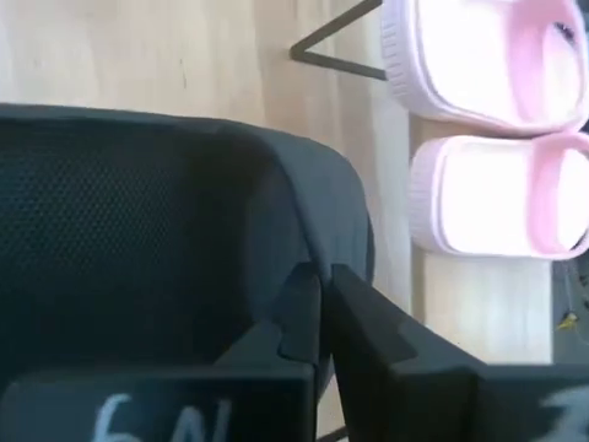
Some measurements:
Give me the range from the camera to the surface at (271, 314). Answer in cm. 7.2
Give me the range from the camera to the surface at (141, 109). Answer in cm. 29.8
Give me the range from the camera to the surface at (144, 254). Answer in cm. 12.3
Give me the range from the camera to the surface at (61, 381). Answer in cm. 3.5
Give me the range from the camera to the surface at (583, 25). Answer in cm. 26.5
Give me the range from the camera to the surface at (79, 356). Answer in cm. 11.5
